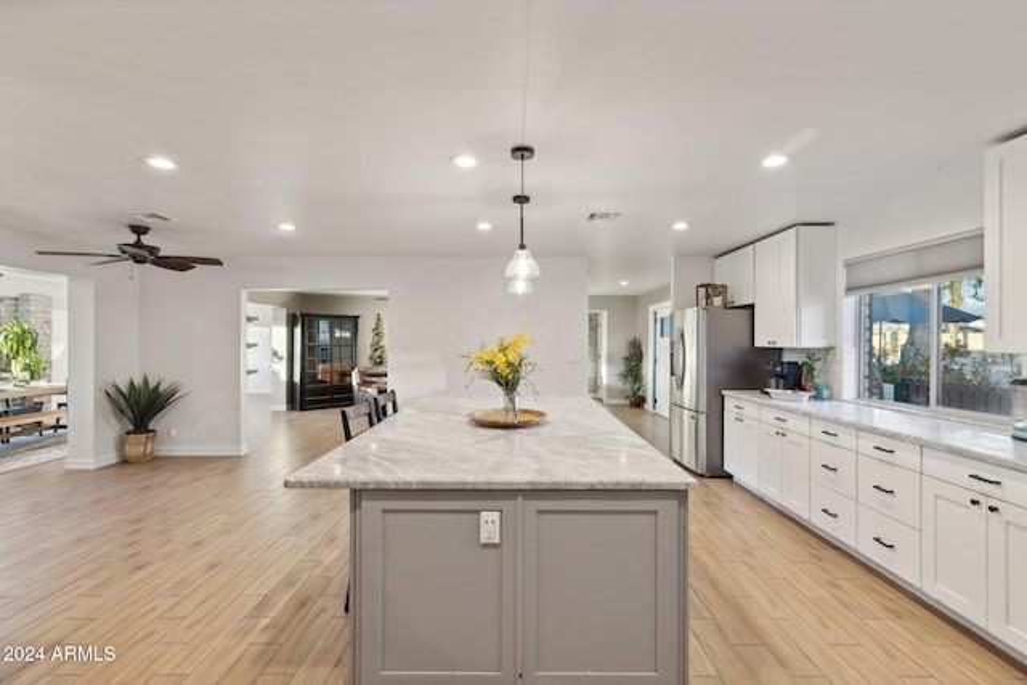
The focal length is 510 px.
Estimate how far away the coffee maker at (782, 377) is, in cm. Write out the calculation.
Edge pixels: (767, 375), (802, 375)
Physical size ≈ 31.0 cm
Size in pixels = 802 - 767 = 35 px
Depth = focal length × physical size / size in pixels = 510 × 31.0 / 35 = 451.7 cm
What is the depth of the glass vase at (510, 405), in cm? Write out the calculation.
Edge pixels: (509, 389), (512, 422)
Physical size ≈ 19.1 cm
Size in pixels = √((512 - 509)² + (422 - 389)²) = 33 px
Depth = focal length × physical size / size in pixels = 510 × 19.1 / 33 = 295.2 cm
